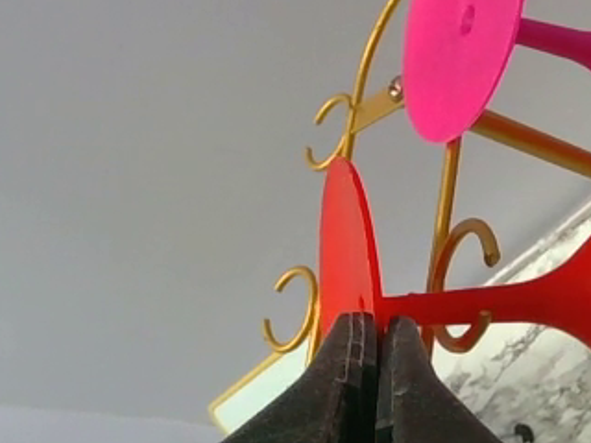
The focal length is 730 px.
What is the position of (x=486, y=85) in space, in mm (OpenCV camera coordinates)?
(48, -34, 176)

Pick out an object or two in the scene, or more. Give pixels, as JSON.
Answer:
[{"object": "hook", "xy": [458, 235]}]

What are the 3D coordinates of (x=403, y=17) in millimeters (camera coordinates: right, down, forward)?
(73, -138, 487)

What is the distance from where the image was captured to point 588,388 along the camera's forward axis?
581 mm

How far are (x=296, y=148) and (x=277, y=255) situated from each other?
0.163 meters

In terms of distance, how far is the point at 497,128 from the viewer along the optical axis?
0.838 feet

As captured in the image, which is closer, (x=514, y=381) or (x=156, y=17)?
(x=156, y=17)

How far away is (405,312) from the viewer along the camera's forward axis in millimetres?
159

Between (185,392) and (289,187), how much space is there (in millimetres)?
499

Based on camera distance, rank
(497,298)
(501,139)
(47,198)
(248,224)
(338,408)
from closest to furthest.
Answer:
(338,408), (497,298), (501,139), (47,198), (248,224)

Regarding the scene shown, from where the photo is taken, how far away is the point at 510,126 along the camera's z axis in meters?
0.257

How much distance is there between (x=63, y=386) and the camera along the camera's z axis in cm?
99.7

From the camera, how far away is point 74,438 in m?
1.068

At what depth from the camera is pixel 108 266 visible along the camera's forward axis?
2.394ft

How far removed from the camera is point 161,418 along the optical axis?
3.686 feet

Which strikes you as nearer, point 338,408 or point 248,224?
point 338,408

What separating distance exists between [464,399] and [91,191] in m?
0.427

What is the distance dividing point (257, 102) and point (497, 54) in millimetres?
384
